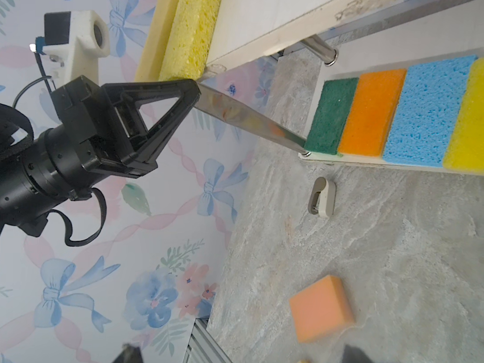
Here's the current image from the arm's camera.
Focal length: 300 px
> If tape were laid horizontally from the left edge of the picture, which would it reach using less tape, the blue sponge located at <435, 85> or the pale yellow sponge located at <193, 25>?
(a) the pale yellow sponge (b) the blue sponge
(a) the pale yellow sponge
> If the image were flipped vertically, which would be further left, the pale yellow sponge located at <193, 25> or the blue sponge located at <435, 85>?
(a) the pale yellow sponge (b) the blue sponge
(a) the pale yellow sponge
